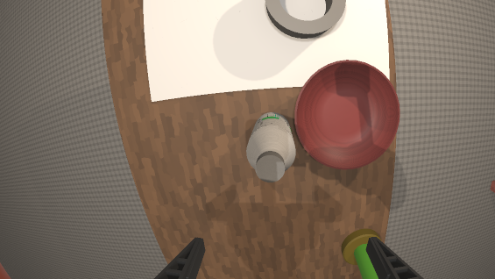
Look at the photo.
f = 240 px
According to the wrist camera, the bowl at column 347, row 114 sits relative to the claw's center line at 3.3 cm up.
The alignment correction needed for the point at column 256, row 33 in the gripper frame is 3.5 cm to the left and 16.1 cm up.
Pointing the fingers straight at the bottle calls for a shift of 1.2 cm to the left and 1.9 cm up.
